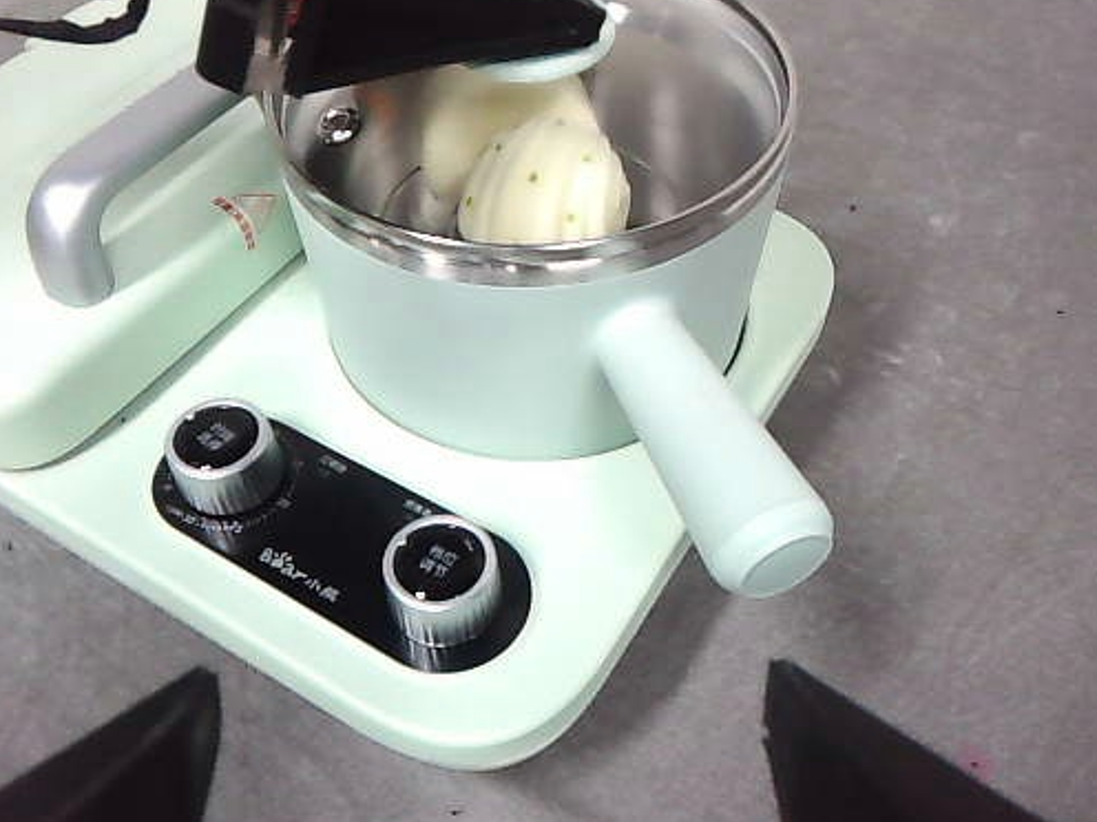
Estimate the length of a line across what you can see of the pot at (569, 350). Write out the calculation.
Real span: about 14.0 cm
Edge pixels: (341, 363), (762, 250)
Span in the image = sqrt((762 - 341)^2 + (363 - 250)^2) = 436 px
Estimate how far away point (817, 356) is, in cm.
42.6
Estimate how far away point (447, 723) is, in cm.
27.2
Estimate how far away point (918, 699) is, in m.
0.331
